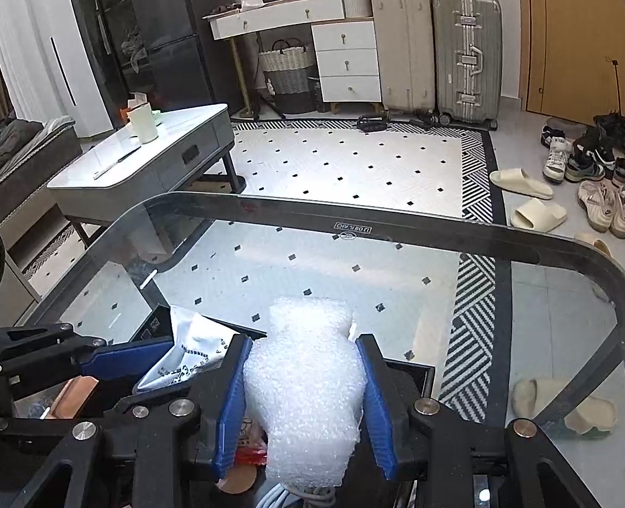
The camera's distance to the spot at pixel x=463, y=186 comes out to 1.13 m.
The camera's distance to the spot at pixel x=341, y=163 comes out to 1.35 m.
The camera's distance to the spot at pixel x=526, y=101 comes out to 1.65 m.
